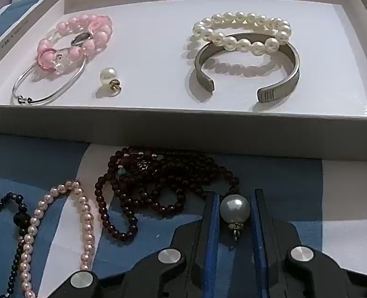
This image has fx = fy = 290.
- depth at the grey tray @ (x=189, y=129) (mm): 130
- the spot at pixel (x=156, y=103) depth from viewpoint (mm): 176
- the large pearl pendant @ (x=234, y=209) depth value (mm): 118
- nearer item, the spot at pixel (x=63, y=17) vs the spot at pixel (x=298, y=118): spot at pixel (x=298, y=118)
